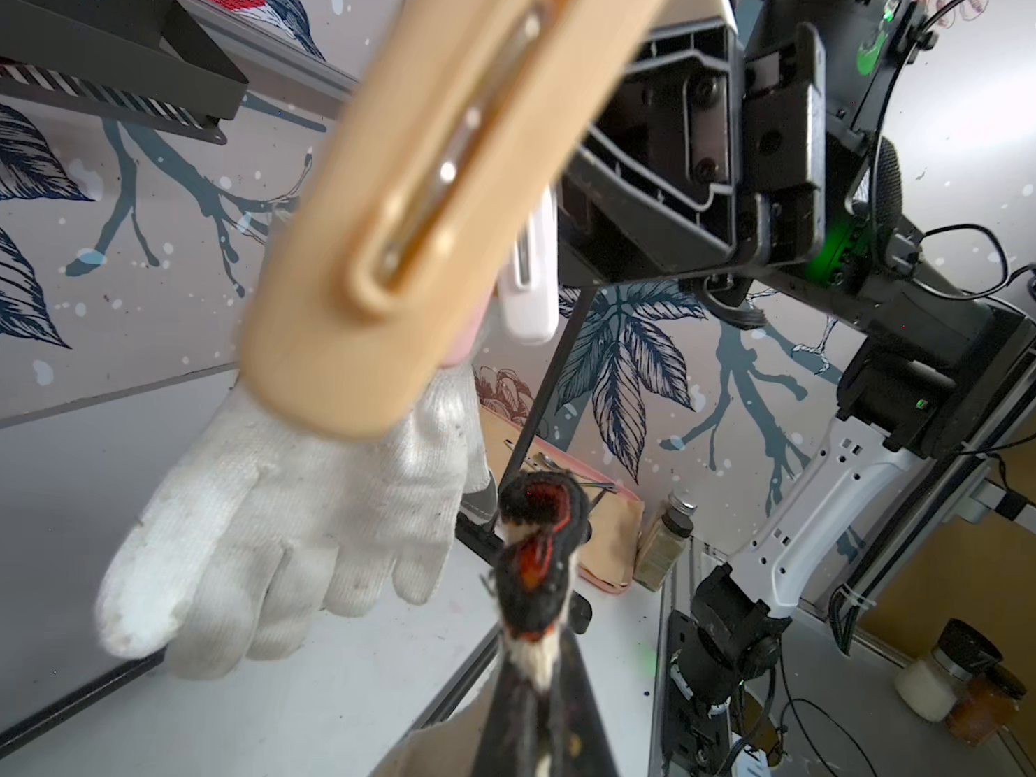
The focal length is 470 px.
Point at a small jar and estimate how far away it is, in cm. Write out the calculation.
Position in the image: (995, 694)
Edges: (964, 741), (1010, 671)
Apparent size = sqrt((1010 - 964)^2 + (741 - 671)^2) = 84 px
True size ≈ 11.1 cm
Distance from the camera = focal length * true size / apparent size = 470 * 11.1 / 84 = 62.1 cm
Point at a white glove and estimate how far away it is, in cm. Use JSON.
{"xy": [277, 527], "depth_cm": 19.7}
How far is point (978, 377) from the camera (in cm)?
36.8
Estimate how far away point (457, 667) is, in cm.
45.4
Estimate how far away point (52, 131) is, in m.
0.47
